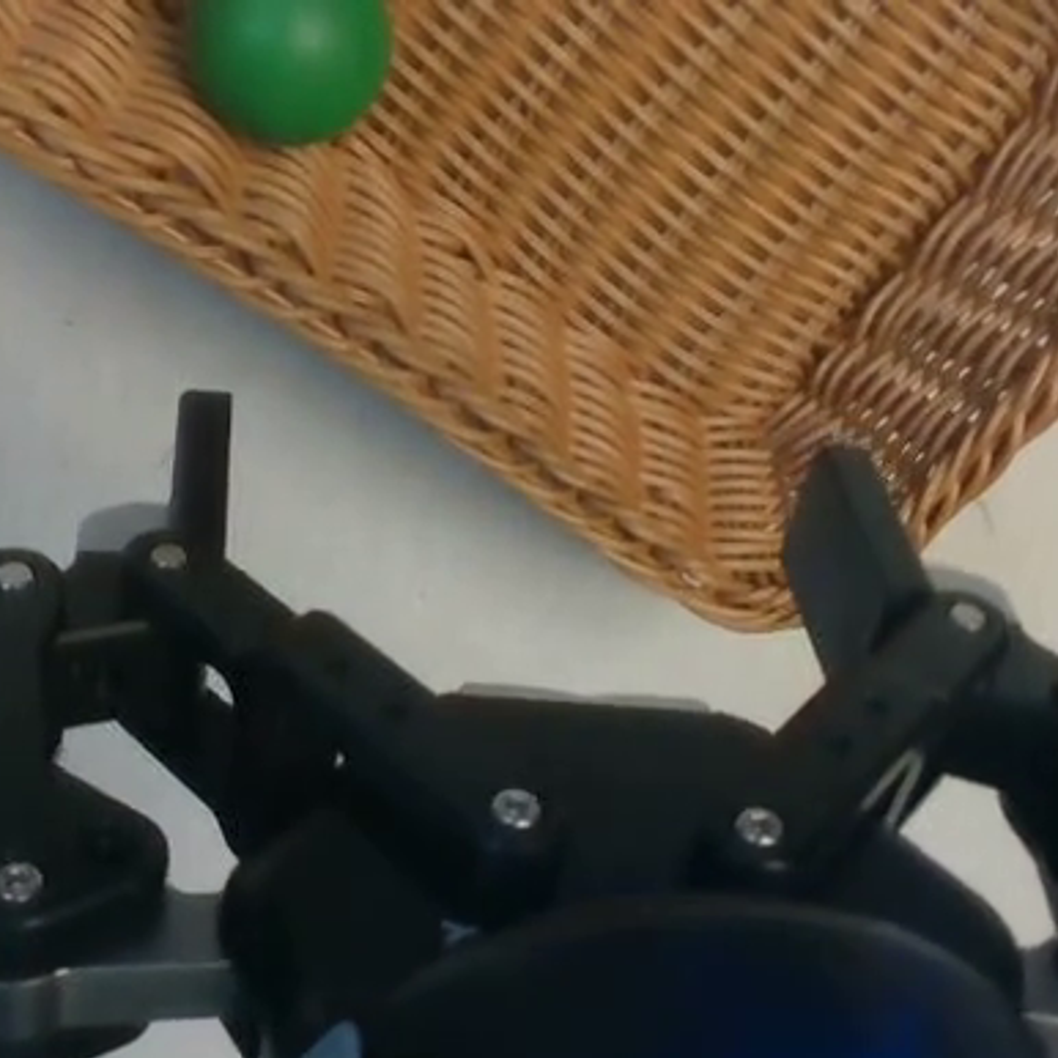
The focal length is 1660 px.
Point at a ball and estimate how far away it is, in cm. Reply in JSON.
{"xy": [289, 56], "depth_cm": 34.9}
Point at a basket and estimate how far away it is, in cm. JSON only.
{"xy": [664, 248], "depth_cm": 41.4}
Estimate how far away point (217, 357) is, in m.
0.430
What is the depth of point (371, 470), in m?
0.450
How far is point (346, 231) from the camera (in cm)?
38.2
